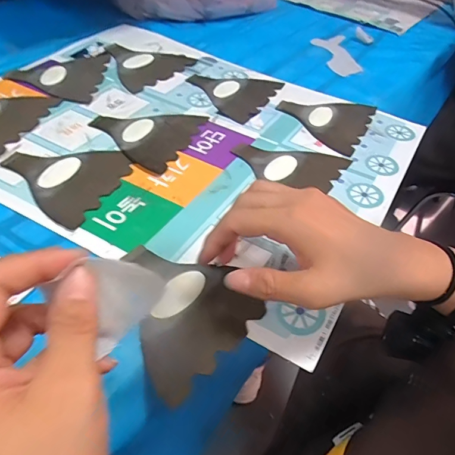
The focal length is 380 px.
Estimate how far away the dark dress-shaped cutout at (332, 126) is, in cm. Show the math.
Endpoints: (280, 101), (360, 141)
Physical size ≈ 12.2 cm
Size in pixels = √((360 - 280)² + (141 - 101)²) = 89 px
Depth = focal length · physical size / size in pixels = 380 · 12.2 / 89 = 52.1 cm
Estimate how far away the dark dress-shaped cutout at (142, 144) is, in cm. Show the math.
Endpoints: (89, 123), (207, 120)
Physical size ≈ 14.4 cm
Size in pixels = √((207 - 89)² + (123 - 120)²) = 118 px
Depth = focal length · physical size / size in pixels = 380 · 14.4 / 118 = 46.4 cm
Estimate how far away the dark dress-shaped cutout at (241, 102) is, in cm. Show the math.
Endpoints: (186, 80), (283, 86)
Physical size ≈ 14.0 cm
Size in pixels = √((283 - 186)² + (86 - 80)²) = 97 px
Depth = focal length · physical size / size in pixels = 380 · 14.0 / 97 = 54.8 cm
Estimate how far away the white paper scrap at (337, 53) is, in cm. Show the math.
Endpoints: (311, 39), (362, 71)
Physical size ≈ 10.4 cm
Size in pixels = √((362 - 311)² + (71 - 39)²) = 60 px
Depth = focal length · physical size / size in pixels = 380 · 10.4 / 60 = 65.9 cm
